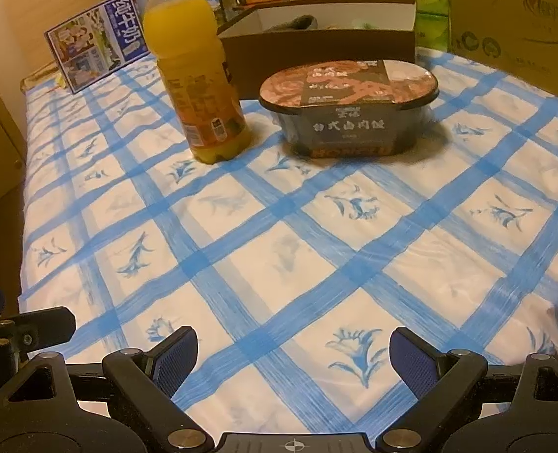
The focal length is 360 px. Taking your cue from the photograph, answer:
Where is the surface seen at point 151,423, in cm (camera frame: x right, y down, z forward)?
(-2.5, 3.7, 6.0)

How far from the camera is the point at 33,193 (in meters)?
0.55

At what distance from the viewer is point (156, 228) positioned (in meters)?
0.41

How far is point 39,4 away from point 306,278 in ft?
5.98

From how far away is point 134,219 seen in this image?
434mm

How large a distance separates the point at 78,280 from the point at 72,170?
0.923ft

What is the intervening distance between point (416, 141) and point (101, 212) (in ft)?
1.38

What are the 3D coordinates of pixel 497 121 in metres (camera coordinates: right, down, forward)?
(0.304, -0.151, 0.435)

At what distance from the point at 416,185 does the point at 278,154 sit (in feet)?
0.58

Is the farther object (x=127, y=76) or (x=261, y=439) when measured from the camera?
(x=127, y=76)

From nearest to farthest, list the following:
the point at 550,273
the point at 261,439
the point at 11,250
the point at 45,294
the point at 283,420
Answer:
1. the point at 261,439
2. the point at 283,420
3. the point at 550,273
4. the point at 45,294
5. the point at 11,250

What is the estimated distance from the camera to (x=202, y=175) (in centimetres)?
46.8

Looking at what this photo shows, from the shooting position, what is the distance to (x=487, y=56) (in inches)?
21.80

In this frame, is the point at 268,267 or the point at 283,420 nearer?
the point at 283,420

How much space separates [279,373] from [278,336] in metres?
0.03

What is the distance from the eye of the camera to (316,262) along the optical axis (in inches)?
13.18

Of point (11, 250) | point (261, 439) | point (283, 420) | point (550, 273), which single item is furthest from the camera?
point (11, 250)

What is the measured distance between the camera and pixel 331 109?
0.37 meters

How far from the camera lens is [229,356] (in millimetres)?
282

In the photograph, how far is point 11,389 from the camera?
0.06m

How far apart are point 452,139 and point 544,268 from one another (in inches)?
8.46

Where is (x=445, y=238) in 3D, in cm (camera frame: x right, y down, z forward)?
(15.7, 1.0, 32.2)

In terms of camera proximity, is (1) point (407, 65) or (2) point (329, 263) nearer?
(2) point (329, 263)
